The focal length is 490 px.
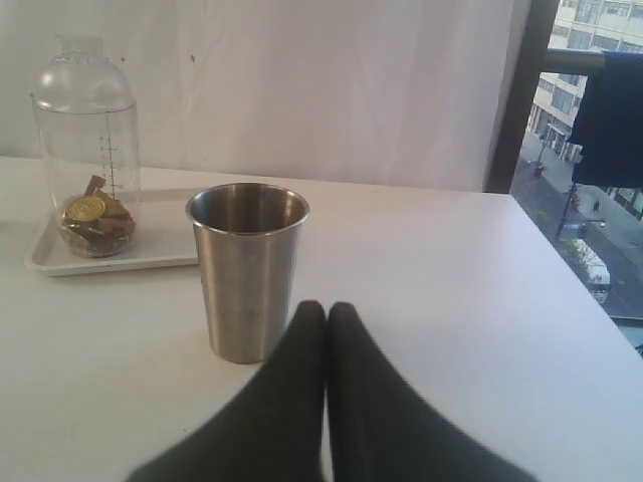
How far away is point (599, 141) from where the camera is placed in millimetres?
1186

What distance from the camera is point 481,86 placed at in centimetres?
69.3

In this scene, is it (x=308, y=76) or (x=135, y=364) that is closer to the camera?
(x=135, y=364)

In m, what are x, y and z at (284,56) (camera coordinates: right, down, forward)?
(-0.049, -0.225, 0.683)

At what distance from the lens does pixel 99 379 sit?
14.56 inches

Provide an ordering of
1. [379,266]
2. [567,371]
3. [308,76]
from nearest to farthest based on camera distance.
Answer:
[567,371] → [379,266] → [308,76]

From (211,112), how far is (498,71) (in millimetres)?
408

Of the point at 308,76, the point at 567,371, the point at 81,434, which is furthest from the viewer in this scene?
the point at 308,76

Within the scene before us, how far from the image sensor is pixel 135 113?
1.614 feet

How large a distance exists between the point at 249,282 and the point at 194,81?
442 millimetres

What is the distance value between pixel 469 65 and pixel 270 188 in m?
0.41

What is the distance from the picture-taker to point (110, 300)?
0.45 meters

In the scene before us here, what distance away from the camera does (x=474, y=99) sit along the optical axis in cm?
70.2

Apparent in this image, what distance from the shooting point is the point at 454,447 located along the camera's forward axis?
6.5cm

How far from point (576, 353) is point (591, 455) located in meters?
0.11

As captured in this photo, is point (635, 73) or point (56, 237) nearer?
point (56, 237)

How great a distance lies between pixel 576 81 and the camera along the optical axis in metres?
1.20

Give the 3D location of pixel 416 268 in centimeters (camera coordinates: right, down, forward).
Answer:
(10.5, 5.3, 54.0)

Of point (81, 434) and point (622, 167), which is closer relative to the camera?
point (81, 434)

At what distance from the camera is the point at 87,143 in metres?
0.45

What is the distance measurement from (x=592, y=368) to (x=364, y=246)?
0.25 meters

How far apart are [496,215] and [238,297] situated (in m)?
0.45

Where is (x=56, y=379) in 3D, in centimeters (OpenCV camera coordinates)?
(-19.3, 11.7, 36.7)
